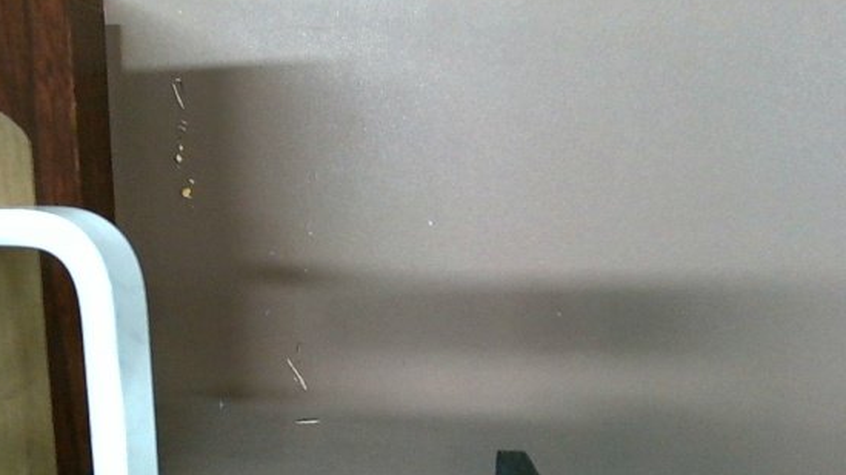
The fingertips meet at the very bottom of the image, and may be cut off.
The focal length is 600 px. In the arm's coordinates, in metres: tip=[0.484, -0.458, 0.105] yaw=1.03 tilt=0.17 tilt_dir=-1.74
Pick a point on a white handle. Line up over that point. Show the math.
White handle: at (99, 259)
Spot straight below the gripper: (375, 335)
Offset right in the image: about -0.032 m
Offset up in the image: about 0.066 m
Image right, in the arm's axes = (cos(yaw), sin(yaw)) = (cos(1.03), sin(1.03)) = (0.515, 0.857)
Image up, in the arm's axes = (-sin(yaw), cos(yaw)) = (-0.857, 0.515)
Move = offset right * image right + offset up * image up = -0.032 * (0.515, 0.857) + 0.066 * (-0.857, 0.515) = (-0.073, 0.007) m
New position = tip + move = (0.484, -0.458) + (-0.073, 0.007) = (0.411, -0.451) m
Distance to move = sqrt((-0.073)^2 + 0.007^2) = 0.073 m
Lined up before the move (within 0.02 m)? 0.073 >= 0.02, so no
